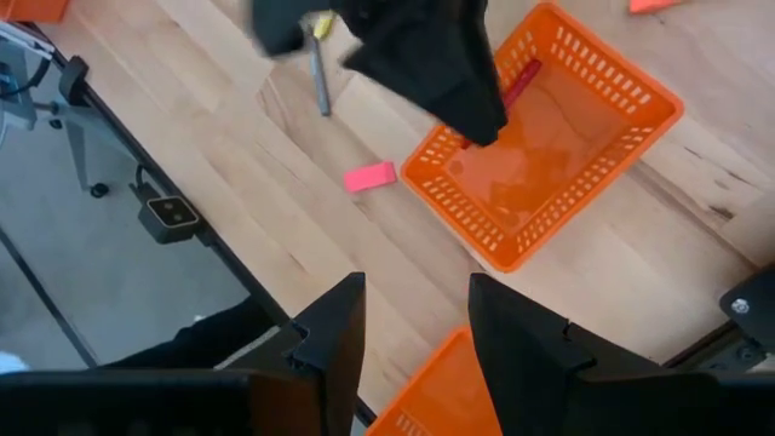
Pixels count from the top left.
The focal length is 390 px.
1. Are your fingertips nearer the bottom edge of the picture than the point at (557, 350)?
no
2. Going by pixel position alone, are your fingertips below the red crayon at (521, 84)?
yes
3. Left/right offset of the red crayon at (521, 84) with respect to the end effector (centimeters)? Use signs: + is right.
9.8
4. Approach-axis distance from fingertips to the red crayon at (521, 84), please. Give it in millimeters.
231
